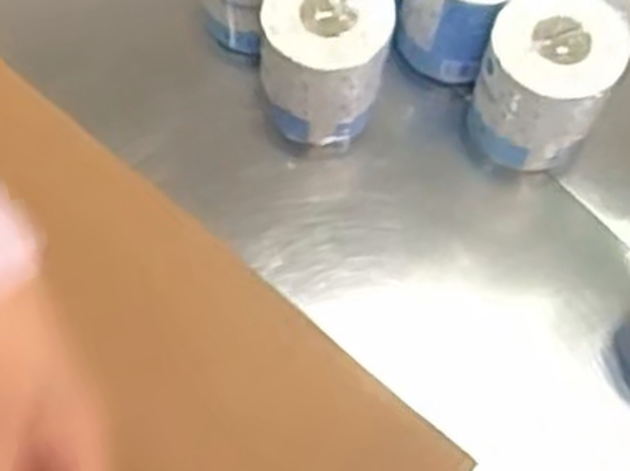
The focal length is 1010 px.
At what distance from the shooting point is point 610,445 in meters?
0.813

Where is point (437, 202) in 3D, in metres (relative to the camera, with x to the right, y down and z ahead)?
(0.106, -0.028, 0.902)

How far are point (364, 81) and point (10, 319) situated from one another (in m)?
0.505

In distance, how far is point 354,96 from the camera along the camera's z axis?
0.802 m

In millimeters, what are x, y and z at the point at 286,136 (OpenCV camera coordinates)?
(-25, -84, 869)

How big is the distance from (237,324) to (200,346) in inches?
0.69

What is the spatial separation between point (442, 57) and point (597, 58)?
0.142 metres

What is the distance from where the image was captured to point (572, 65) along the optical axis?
781 mm

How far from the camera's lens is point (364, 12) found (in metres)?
0.797

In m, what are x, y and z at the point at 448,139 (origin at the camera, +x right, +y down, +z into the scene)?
(0.116, -0.083, 0.906)

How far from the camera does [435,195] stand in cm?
90.2

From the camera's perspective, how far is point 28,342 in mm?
339

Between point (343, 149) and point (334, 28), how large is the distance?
0.126 m

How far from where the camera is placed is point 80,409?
0.353 metres

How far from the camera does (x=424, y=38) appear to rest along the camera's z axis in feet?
2.846

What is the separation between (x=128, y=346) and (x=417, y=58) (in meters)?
0.538

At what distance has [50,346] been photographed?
35.0 centimetres
